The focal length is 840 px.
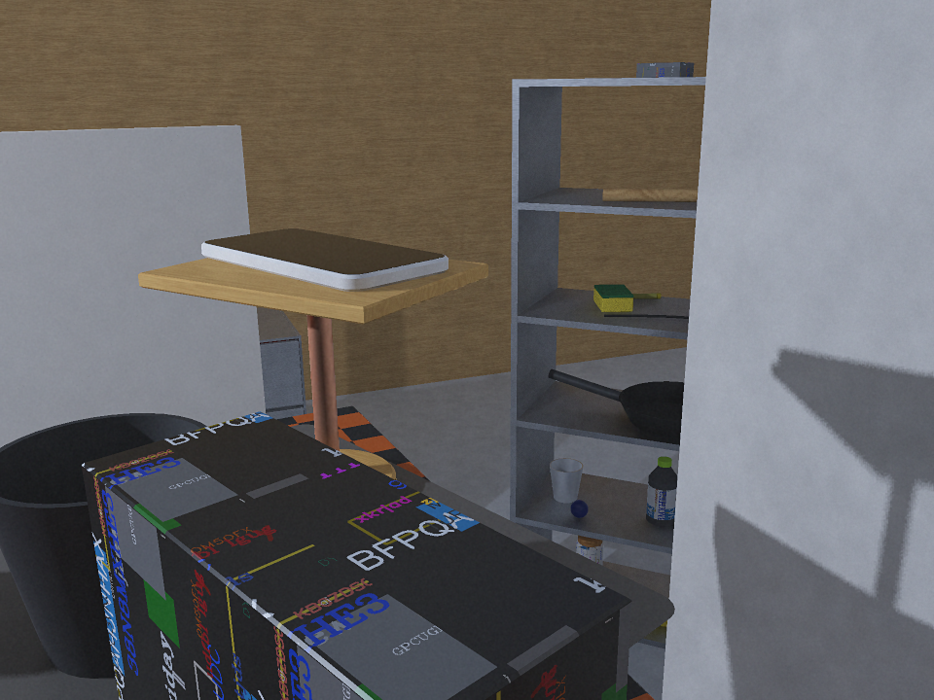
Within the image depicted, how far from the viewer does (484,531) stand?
0.766 ft

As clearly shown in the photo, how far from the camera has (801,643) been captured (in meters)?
0.686

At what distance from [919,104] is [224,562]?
509 millimetres

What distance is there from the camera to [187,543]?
229 mm

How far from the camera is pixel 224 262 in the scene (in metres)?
0.468

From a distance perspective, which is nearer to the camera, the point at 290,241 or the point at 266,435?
the point at 266,435

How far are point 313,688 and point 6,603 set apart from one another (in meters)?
0.265

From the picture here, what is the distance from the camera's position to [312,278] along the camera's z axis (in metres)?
0.411

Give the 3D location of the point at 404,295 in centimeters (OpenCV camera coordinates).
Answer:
(-2.9, -2.6, 39.4)

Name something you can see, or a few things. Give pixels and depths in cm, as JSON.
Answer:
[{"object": "phone", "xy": [326, 259], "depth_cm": 43.1}]

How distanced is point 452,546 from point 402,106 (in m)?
3.060

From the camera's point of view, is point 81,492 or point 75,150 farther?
point 75,150

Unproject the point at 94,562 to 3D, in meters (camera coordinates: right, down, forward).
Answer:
(-0.136, 0.078, 0.308)

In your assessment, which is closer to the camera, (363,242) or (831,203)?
(363,242)

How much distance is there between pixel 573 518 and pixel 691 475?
1.128 m

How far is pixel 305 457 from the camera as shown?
281mm

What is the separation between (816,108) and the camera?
59.9 cm

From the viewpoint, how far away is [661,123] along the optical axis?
3542 mm
